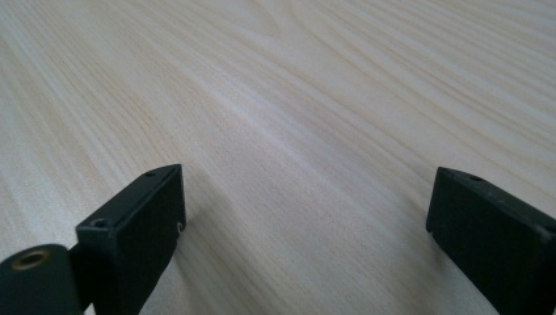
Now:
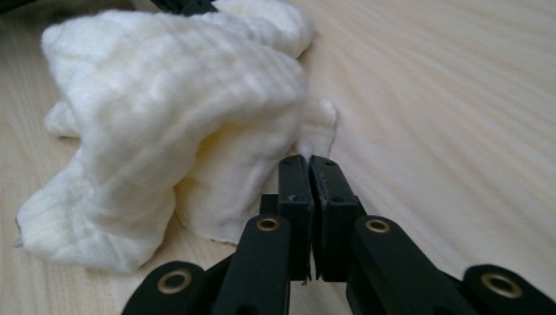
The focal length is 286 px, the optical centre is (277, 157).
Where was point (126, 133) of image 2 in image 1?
out of view
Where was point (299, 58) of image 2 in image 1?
out of view
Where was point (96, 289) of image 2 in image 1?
out of view
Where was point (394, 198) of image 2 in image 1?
[291, 75]
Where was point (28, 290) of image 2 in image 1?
out of view
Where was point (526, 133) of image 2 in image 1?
[394, 20]
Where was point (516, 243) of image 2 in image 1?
[387, 94]
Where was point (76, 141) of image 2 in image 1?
out of view
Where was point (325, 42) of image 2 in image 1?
out of view
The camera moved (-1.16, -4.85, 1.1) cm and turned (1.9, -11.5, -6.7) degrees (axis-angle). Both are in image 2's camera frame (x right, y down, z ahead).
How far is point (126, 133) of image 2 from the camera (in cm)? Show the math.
In image 1: out of view, so can't triangulate
Estimated depth ≈ 7.0 cm
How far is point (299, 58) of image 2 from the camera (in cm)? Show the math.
In image 1: out of view, so can't triangulate
Estimated depth ≈ 17.0 cm
